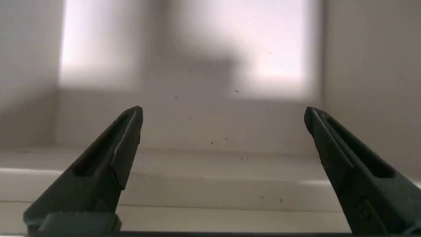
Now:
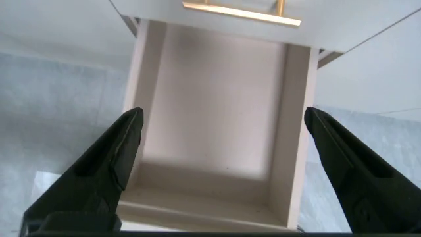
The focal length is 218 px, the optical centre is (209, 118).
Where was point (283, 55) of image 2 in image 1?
[317, 10]
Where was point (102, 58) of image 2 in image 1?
out of view
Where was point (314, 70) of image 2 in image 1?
out of view
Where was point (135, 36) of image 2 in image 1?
out of view
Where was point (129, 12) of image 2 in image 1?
out of view
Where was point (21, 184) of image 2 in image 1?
out of view
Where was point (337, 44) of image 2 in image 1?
out of view
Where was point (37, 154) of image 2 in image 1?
out of view
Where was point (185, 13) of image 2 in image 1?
out of view
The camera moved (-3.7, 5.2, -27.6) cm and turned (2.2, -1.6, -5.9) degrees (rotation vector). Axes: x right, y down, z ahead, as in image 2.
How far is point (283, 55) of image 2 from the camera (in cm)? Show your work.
Match in image 1: (317, 10)
Lens distortion: small
With the camera's turn undone = (317, 10) rotated by (-2.2, 1.6, 5.9) degrees = (333, 31)
Parallax in x = 333 − 283 = 50 px
Pixels from centre = 333 − 209 = 124 px
Depth = (focal length × move right − pixels from centre × move ahead) ÷ parallax = (218 × (-3.7) − 124 × (-27.6)) ÷ 50 = (-806.6 − (-3422.4)) ÷ 50 = 2615.8 ÷ 50 = 52.3 cm
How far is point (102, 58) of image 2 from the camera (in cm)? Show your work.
Match in image 1: out of view, so can't triangulate
Depth by eye ≈ 63.7 cm
